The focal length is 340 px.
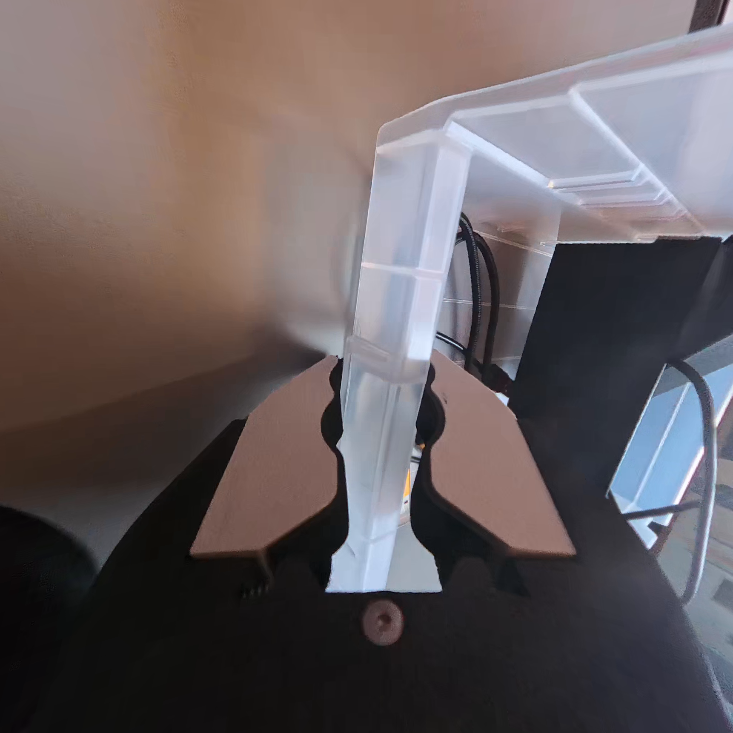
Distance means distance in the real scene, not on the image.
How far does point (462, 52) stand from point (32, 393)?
0.621ft

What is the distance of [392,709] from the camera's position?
1.56 inches

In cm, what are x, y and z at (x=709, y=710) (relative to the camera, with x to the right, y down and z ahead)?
(4.5, 4.5, 4.0)

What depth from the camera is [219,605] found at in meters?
0.05

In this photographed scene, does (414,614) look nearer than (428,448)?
Yes

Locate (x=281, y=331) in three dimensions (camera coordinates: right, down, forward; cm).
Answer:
(-3.2, -1.3, 13.2)

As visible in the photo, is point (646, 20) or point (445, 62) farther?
point (646, 20)

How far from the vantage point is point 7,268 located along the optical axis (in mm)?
87

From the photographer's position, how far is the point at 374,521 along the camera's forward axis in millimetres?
118

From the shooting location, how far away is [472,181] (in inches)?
4.58

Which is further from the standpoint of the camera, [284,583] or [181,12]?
[181,12]

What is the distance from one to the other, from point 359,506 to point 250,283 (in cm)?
8.8

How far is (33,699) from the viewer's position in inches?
3.98

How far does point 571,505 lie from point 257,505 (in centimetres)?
6.5

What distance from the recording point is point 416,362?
4.07 inches

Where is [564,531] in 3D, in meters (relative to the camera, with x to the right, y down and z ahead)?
(0.038, 0.032, 0.062)

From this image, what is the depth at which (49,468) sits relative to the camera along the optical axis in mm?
103

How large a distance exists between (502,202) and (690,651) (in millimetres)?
137

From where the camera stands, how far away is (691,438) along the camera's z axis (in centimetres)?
24.3

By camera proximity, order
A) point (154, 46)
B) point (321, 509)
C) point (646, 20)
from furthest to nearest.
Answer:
point (646, 20), point (154, 46), point (321, 509)

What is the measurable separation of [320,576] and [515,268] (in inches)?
7.28

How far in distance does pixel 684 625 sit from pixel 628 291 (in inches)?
5.43

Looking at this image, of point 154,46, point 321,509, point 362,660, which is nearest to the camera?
point 362,660
